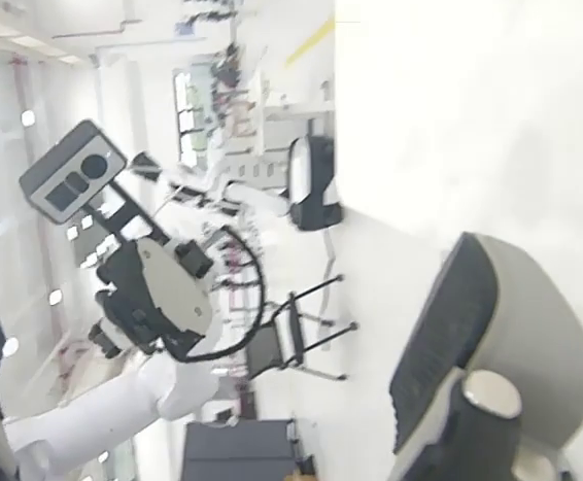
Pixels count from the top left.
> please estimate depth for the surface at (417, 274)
Approx. 2.26 m
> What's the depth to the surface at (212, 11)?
Approx. 5.89 m
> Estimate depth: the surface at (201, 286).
Approx. 0.26 m
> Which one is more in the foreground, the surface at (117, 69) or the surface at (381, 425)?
The surface at (381, 425)
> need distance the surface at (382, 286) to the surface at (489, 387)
Approx. 2.66 m
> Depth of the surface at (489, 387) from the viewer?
Approx. 0.08 m
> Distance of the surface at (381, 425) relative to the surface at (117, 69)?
Approx. 5.65 m
